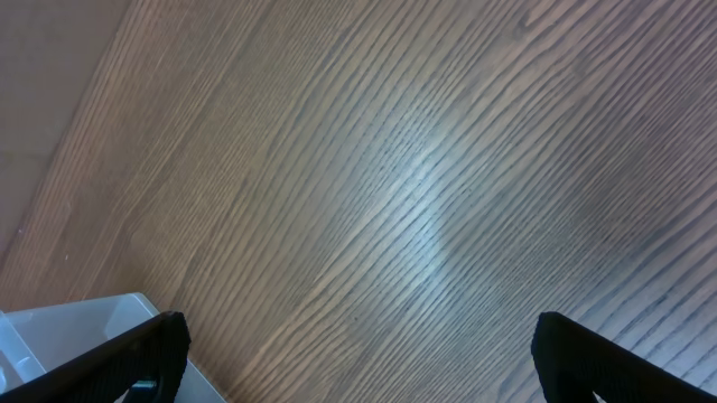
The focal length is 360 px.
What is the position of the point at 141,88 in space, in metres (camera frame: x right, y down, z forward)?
(-0.241, -0.125, 0.407)

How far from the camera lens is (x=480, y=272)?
0.281 m

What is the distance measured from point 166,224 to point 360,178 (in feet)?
0.756

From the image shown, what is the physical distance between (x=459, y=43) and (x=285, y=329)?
29.4cm

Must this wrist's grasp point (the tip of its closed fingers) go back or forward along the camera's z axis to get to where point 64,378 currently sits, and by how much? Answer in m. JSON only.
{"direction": "back", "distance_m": 0.034}

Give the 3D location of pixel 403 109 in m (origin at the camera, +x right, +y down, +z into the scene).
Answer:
(0.040, -0.075, 0.301)

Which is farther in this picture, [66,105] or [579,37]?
[66,105]

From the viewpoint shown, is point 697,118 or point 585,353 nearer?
point 585,353

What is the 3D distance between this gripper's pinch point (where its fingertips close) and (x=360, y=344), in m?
0.241

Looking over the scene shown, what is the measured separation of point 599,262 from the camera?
25.3 cm

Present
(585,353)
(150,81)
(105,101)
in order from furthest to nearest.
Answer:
(105,101) > (150,81) > (585,353)

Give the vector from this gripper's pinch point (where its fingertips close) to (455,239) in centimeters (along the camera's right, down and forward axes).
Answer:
(7.9, -0.4, 19.3)

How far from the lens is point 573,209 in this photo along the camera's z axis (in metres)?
0.258

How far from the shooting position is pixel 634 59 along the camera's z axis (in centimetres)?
24.3

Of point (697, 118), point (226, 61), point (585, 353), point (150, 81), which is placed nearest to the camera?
point (585, 353)

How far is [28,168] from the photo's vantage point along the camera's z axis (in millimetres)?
457

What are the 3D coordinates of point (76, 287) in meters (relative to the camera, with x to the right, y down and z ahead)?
(-0.350, 0.110, 0.452)

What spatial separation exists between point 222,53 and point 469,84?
0.246 metres

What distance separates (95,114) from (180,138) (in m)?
0.141

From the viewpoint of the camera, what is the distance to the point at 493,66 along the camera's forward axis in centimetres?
27.6

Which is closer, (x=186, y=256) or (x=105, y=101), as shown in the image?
(x=186, y=256)

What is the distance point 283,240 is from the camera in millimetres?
343

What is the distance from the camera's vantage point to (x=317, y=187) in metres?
0.330

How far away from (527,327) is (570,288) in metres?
0.043

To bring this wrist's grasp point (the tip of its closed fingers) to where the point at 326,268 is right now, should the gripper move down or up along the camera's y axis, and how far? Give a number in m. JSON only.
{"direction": "down", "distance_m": 0.027}

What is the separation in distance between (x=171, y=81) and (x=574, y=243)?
16.17 inches

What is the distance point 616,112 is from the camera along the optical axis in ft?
0.812
